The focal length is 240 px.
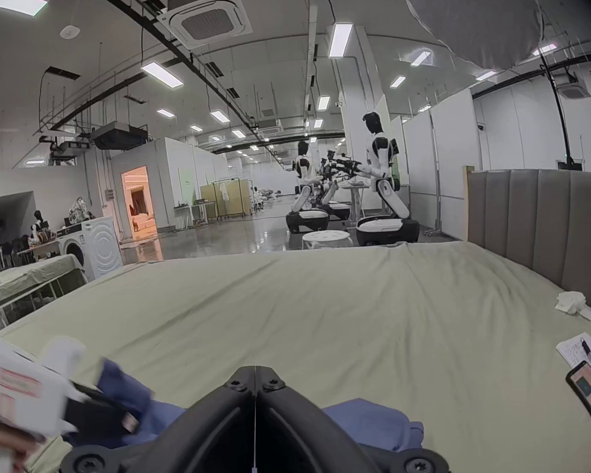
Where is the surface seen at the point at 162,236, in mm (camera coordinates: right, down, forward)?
(-3742, -87, 6085)

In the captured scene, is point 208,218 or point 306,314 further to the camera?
point 208,218

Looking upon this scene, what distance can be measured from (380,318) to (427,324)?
108 millimetres

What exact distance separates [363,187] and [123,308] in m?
3.668

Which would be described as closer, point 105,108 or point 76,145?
point 76,145

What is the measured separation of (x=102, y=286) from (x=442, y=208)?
3741 mm

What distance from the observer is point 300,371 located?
34.3 cm

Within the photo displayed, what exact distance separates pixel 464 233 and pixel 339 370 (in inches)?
117.70

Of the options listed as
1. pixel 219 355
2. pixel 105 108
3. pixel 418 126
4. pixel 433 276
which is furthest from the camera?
pixel 105 108

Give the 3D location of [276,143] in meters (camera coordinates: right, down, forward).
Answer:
(-0.583, -3.304, 8.090)

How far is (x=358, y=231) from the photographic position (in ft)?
8.777

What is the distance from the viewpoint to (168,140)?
6447mm

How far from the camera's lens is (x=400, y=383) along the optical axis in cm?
29.5

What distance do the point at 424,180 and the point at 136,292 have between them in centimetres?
391.3

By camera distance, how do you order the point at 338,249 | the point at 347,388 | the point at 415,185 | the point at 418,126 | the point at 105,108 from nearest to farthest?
the point at 347,388 < the point at 338,249 < the point at 418,126 < the point at 415,185 < the point at 105,108

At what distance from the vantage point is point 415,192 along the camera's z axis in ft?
12.417

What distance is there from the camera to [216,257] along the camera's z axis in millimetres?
1162

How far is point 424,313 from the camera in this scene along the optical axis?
1.574ft

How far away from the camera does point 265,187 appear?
8040 millimetres

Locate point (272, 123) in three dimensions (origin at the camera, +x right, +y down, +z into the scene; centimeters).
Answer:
(-73.5, -422.2, 835.3)

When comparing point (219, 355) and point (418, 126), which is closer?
point (219, 355)

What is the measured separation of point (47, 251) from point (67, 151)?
5.484 meters

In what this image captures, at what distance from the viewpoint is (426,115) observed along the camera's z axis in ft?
9.633
